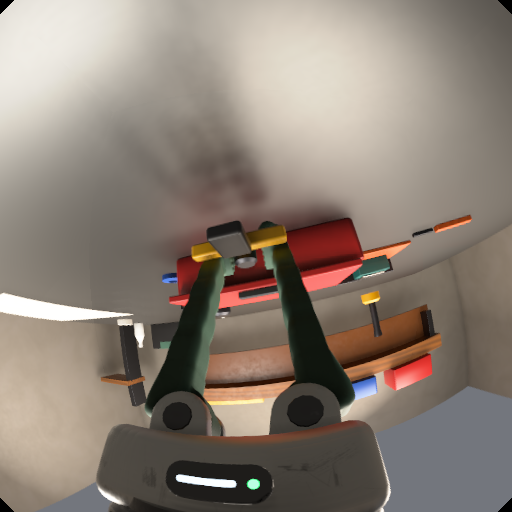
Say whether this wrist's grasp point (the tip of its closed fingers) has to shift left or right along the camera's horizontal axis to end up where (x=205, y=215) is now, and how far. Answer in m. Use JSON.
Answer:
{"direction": "left", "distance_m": 0.036}

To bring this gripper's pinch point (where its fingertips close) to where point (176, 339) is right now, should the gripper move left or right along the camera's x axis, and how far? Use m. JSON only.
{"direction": "left", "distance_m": 0.025}

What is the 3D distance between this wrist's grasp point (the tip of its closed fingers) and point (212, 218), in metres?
0.038

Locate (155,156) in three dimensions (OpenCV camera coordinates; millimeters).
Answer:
(-56, -55, 100)

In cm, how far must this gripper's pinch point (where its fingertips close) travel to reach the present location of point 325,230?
9.6

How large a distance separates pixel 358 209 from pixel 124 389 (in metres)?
3.134

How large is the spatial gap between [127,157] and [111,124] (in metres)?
0.025

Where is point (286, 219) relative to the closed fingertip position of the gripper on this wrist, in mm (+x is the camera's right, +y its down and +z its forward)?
(37, -23, 34)

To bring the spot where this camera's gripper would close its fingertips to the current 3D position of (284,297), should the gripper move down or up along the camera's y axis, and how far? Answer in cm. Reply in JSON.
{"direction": "down", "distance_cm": 3.1}

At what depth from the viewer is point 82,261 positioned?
20.3 cm

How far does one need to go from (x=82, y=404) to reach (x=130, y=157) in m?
2.687

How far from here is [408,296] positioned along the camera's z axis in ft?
6.635

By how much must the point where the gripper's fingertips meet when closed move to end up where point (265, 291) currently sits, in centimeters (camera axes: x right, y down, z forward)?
(1.6, 4.8, 3.3)

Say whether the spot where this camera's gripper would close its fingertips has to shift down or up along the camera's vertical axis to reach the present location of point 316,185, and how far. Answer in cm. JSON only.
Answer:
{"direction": "up", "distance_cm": 4.3}

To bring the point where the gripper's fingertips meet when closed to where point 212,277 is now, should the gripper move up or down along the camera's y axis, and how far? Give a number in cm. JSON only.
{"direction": "down", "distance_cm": 2.5}

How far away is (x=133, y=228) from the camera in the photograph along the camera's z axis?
16.6 centimetres

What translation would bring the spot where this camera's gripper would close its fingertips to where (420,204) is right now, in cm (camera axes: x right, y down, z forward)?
(22.0, -5.4, 4.0)

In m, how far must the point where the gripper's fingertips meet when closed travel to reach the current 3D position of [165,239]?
0.089

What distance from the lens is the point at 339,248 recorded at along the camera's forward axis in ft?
0.695

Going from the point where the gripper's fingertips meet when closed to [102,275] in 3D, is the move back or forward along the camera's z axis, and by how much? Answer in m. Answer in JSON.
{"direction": "forward", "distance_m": 0.091}
